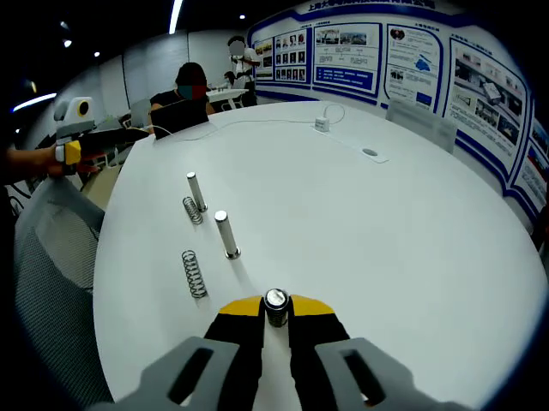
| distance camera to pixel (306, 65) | 86.0 inches |
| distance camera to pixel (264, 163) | 13.0 inches |
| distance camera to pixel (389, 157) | 14.8 inches |
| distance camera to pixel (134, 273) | 6.3 inches |
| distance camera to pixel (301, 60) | 86.4 inches |
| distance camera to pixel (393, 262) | 6.8 inches |
